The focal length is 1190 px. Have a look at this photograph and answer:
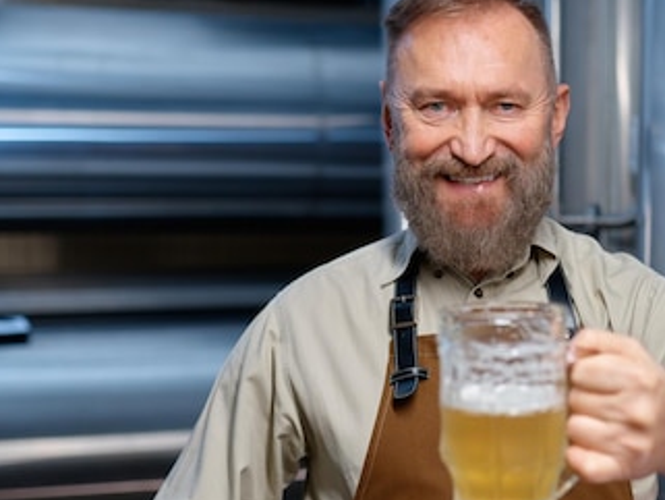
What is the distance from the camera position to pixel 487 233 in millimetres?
1233

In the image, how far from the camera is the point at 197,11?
452 centimetres

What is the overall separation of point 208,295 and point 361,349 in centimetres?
284

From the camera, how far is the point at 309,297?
1320mm

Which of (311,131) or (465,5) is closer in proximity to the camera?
(465,5)

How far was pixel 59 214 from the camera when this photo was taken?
3.81 metres

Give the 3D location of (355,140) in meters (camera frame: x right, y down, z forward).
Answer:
(0.08, -0.36, 3.91)

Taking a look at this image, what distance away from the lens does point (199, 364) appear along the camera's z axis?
10.5 feet

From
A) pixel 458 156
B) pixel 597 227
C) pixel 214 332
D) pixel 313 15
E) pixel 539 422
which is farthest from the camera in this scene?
pixel 313 15

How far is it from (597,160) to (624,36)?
0.27 meters

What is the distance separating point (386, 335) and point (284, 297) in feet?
0.44

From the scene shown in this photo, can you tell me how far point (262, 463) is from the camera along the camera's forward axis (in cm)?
132

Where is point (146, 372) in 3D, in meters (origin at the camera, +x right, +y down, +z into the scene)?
(-0.49, 0.32, 3.16)

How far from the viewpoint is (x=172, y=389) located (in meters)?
3.09

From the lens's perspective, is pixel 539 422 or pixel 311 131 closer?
pixel 539 422

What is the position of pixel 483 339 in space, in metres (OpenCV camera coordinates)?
(0.11, 0.06, 0.85)

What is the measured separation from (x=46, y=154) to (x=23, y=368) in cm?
81

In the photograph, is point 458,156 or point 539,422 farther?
point 458,156

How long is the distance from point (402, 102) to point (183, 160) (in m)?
2.62

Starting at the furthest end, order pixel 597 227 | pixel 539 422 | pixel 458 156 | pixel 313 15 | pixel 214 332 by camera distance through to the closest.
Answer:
pixel 313 15
pixel 214 332
pixel 597 227
pixel 458 156
pixel 539 422

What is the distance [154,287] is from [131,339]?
582 mm

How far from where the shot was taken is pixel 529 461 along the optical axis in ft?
2.66

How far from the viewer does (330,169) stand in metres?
3.93
